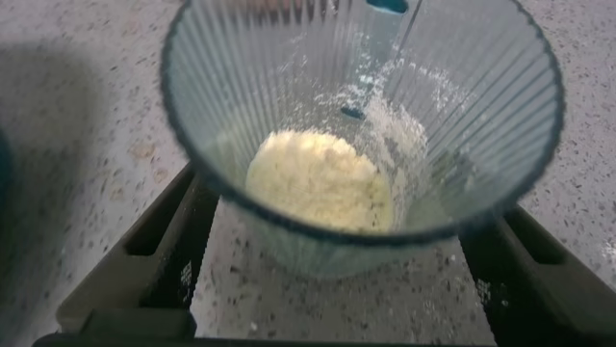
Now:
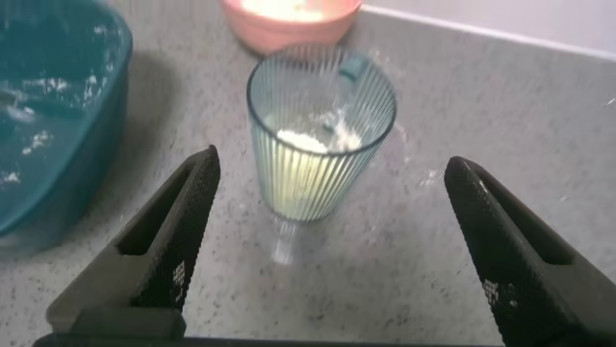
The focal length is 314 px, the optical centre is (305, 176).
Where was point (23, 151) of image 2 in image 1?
out of view
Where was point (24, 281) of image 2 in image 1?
out of view
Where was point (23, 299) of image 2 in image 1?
out of view
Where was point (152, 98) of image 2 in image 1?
[61, 114]
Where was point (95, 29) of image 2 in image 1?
out of view
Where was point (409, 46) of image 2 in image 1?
out of view
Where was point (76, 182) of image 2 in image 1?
out of view
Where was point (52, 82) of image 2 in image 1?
out of view
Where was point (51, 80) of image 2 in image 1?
out of view
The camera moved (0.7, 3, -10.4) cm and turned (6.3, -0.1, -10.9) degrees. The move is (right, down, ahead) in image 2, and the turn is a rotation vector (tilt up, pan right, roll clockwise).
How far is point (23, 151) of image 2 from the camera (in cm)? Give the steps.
Match in image 1: out of view, so can't triangulate
Depth ~ 24.7 cm
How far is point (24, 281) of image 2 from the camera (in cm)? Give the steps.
Match in image 1: out of view, so can't triangulate
Depth ~ 20.4 cm
